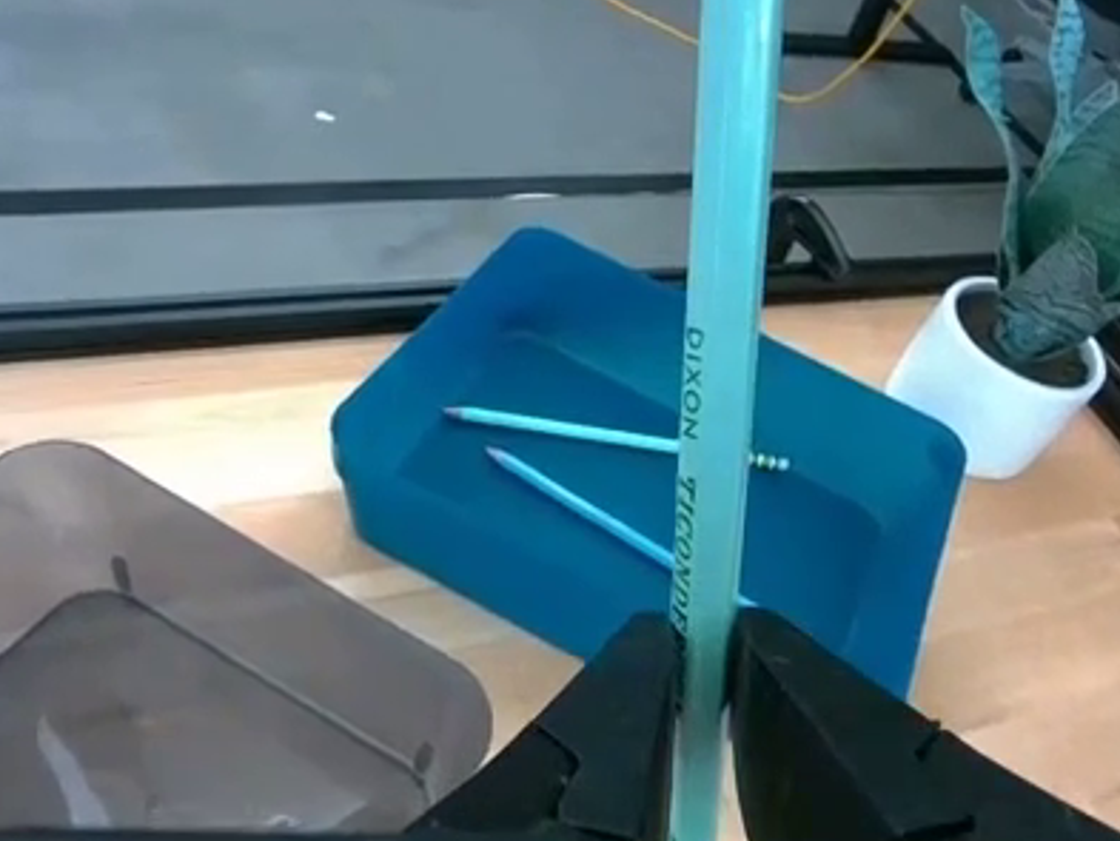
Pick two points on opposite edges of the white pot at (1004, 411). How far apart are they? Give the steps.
True size: about 9.7 cm
Edges: (933, 314), (1057, 432)
Size in pixels = sqrt((1057 - 933)^2 + (432 - 314)^2) = 171 px
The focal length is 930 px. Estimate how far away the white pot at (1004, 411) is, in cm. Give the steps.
Distance = focal length * true size / size in pixels = 930 * 9.7 / 171 = 52.8 cm
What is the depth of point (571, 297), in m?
0.50
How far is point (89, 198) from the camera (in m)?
1.83
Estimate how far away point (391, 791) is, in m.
0.36
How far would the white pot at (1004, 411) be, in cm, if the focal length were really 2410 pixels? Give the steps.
Distance = focal length * true size / size in pixels = 2410 * 9.7 / 171 = 136.7 cm
